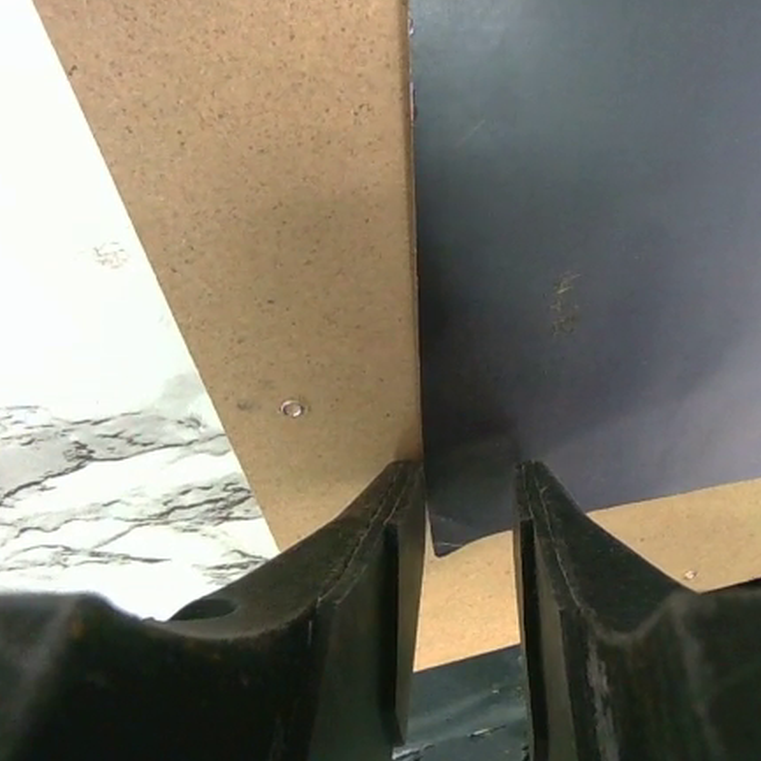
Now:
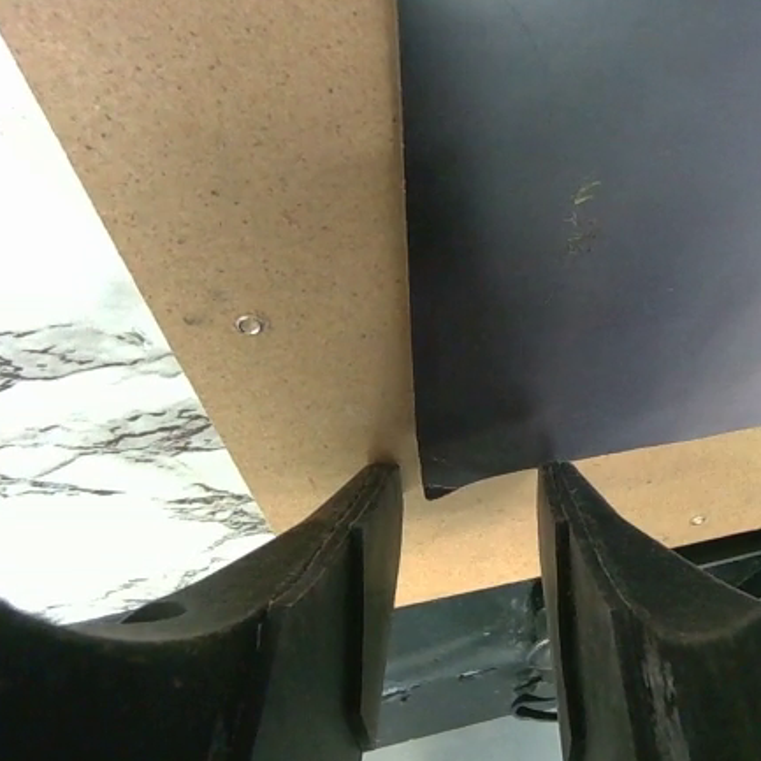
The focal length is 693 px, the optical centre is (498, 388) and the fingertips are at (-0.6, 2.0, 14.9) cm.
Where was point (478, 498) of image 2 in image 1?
[487, 561]
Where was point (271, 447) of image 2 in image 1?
[304, 517]
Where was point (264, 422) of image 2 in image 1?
[299, 494]
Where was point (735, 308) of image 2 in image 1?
[704, 379]
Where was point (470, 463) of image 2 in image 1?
[475, 521]
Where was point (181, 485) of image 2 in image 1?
[221, 552]
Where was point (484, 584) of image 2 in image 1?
[493, 645]
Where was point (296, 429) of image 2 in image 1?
[326, 500]
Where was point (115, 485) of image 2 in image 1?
[162, 554]
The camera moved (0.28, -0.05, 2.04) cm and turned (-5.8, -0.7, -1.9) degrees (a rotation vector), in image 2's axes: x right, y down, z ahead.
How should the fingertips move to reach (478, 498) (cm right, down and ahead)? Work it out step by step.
In image 1: (487, 561)
Lens distortion: small
Without the rotation = (487, 561) rotated by (5.8, 0.7, 1.9) degrees = (491, 488)
Disparity in x = 491 - 478 = 13 px
Pixels from centre = 491 - 498 = -7 px
Depth = (focal length * move right - pixels from centre * move ahead) / disparity = (693 * 0.28 - (-7) * 2.04) / 13 = (194.04 - (-14.28)) / 13 = 208.32 / 13 = 16.0 cm
Right of the camera = (x - centre x) * depth / focal length = (478 - 498) * 16.0 / 693 = -0.5 cm
Down from the camera = (y - centre y) * depth / focal length = (498 - 388) * 16.0 / 693 = 2.5 cm
From the fingertips = (right, down, depth) - fingertips = (-0.5, 2.5, 16.0) - (-0.6, 2.0, 14.9) = (0.1, 0.5, 1.1) cm
If I closed now, would that point be between the fingertips? maybe
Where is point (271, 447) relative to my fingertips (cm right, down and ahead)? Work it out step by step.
In image 1: (304, 517)
Lens distortion: small
Without the rotation = (304, 517) rotated by (5.8, 0.7, 1.9) degrees = (313, 439)
Disparity in x = 313 - 271 = 42 px
Pixels from centre = 313 - 498 = -185 px
Depth = (focal length * move right - pixels from centre * move ahead) / disparity = (693 * 0.28 - (-185) * 2.04) / 42 = (194.04 - (-377.4)) / 42 = 571.44 / 42 = 13.6 cm
Right of the camera = (x - centre x) * depth / focal length = (271 - 498) * 13.6 / 693 = -4.5 cm
Down from the camera = (y - centre y) * depth / focal length = (447 - 388) * 13.6 / 693 = 1.2 cm
From the fingertips = (right, down, depth) - fingertips = (-4.5, 1.2, 13.6) - (-0.6, 2.0, 14.9) = (-3.9, -0.8, -1.3) cm
If I closed now, would that point be between the fingertips? maybe
